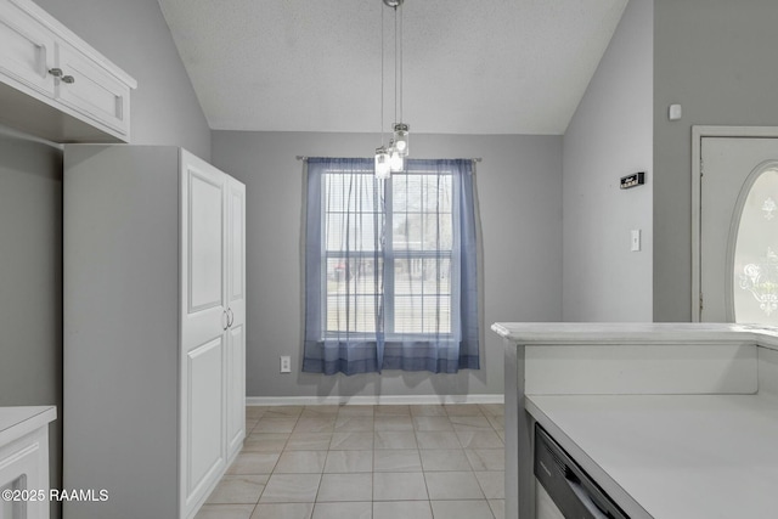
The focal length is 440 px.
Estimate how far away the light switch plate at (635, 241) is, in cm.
271.9
